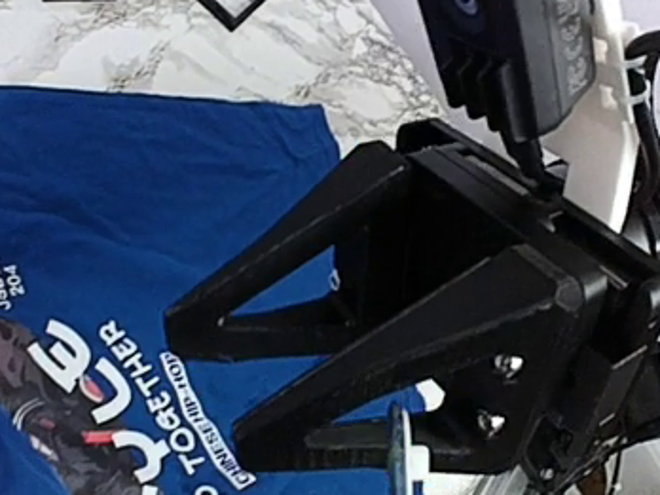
Q1. From the camera's point of view, which is nearer: the spot at pixel x=105, y=167 or the spot at pixel x=281, y=353?
A1. the spot at pixel x=281, y=353

Q2. What depth does the camera see the spot at pixel x=296, y=59 at? Round it.
A2. 59cm

Q3. Which has the larger distance to the camera, the spot at pixel x=573, y=48 or the spot at pixel x=112, y=412?
A3. the spot at pixel x=112, y=412

Q4. State how much farther from the camera the spot at pixel x=4, y=131 is than the spot at pixel x=581, y=330. Round it.
A4. 21cm

